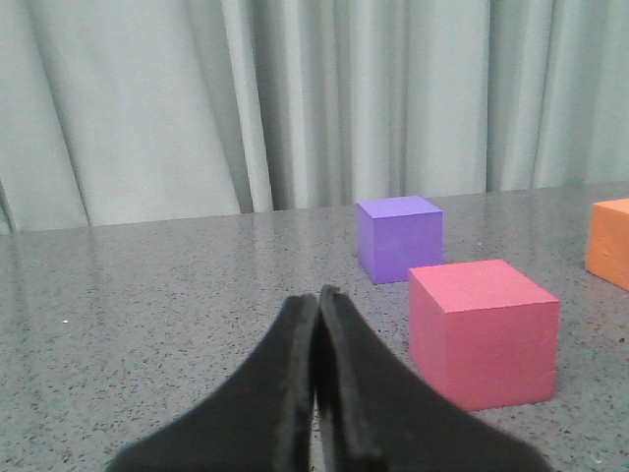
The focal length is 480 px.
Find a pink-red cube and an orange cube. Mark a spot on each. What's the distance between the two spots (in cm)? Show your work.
Pink-red cube: at (484, 324), depth ≈ 24.0 cm
Orange cube: at (607, 248), depth ≈ 38.7 cm
Gap in the image plane ≈ 15.2 cm
Depth gap = 38.7 - 24.0 = 14.7 cm
Total distance = sqrt(gap in the image plane^2 + depth gap^2) = sqrt(15.2^2 + 14.7^2) = 21.1 cm
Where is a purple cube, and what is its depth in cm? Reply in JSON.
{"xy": [400, 228], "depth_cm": 40.1}
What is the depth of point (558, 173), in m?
0.708
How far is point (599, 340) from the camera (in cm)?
31.0
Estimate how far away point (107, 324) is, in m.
0.370
